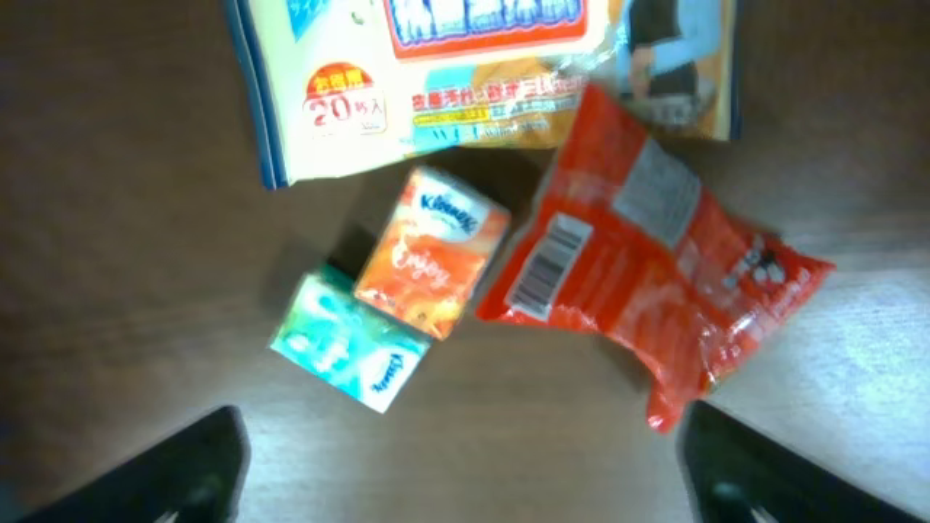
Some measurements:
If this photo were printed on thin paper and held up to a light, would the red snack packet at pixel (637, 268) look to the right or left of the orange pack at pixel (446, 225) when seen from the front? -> right
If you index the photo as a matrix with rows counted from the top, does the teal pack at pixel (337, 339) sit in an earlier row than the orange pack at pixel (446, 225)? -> no
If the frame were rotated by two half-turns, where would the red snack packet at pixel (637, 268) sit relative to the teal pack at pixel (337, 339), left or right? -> right
